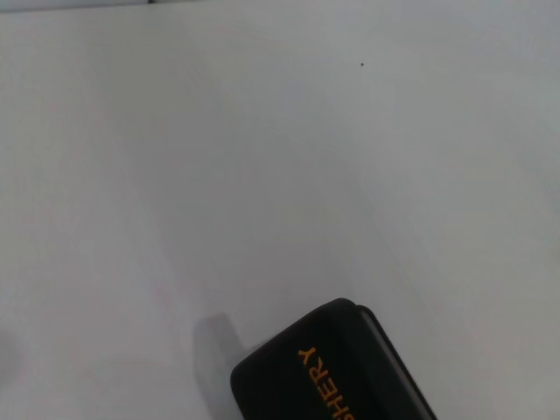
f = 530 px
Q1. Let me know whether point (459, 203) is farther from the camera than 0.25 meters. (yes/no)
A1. Yes.

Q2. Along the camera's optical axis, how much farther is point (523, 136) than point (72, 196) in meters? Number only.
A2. 0.137

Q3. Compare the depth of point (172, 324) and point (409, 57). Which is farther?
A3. point (409, 57)

